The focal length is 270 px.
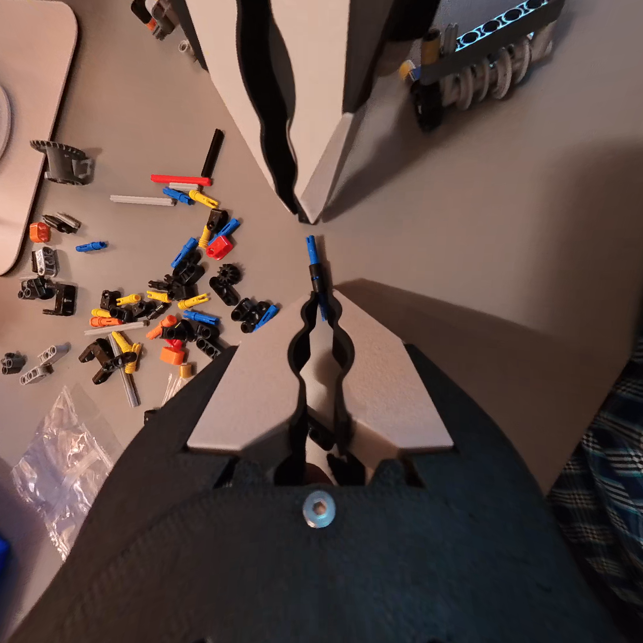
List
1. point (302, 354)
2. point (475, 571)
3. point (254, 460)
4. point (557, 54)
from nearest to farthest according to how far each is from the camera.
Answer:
point (475, 571)
point (254, 460)
point (302, 354)
point (557, 54)

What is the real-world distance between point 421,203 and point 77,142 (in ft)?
0.869

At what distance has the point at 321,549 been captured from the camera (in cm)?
4.4

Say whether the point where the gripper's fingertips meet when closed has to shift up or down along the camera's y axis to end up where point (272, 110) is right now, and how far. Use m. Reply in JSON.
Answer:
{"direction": "up", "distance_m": 0.070}

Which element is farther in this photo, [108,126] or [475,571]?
[108,126]

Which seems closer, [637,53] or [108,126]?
[637,53]

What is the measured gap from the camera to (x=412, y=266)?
0.468 feet

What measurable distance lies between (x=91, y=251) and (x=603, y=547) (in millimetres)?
388

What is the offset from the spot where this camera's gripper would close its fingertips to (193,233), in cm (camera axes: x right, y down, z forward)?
(-8.6, -4.3, 2.9)

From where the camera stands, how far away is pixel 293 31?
77 millimetres

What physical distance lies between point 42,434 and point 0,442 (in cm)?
6.5

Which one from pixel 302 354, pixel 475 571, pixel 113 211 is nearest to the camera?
pixel 475 571

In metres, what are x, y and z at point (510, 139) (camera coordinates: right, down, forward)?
(0.092, -0.089, 0.131)

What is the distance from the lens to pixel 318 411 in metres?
0.155

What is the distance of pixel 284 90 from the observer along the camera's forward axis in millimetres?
110

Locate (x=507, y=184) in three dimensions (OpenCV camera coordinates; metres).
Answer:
(0.090, -0.067, 0.131)

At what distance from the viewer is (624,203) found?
0.119 meters

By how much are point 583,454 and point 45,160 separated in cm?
43.5

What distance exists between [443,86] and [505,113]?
35 millimetres

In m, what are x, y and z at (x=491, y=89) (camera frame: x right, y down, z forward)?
(0.082, -0.112, 0.130)

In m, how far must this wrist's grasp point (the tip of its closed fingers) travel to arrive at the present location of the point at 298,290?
0.016

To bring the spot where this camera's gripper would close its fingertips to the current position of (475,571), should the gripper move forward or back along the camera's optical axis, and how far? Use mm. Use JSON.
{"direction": "back", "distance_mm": 110}

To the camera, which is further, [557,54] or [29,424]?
[29,424]

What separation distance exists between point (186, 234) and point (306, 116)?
0.123 metres

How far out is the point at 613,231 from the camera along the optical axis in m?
0.119

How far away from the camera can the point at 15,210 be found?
223mm

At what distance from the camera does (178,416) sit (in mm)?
70
